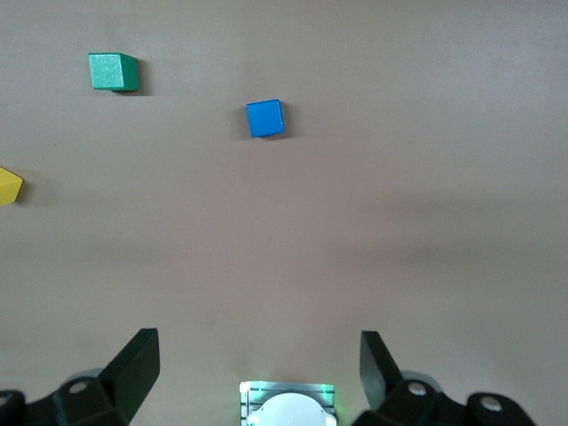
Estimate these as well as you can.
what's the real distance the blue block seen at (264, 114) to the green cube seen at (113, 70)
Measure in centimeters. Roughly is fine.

Roughly 23 centimeters

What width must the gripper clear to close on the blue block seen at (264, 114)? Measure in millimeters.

Roughly 50 millimeters

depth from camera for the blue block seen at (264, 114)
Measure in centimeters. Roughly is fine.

Roughly 50 centimeters

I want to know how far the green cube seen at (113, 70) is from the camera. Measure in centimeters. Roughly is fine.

Roughly 50 centimeters

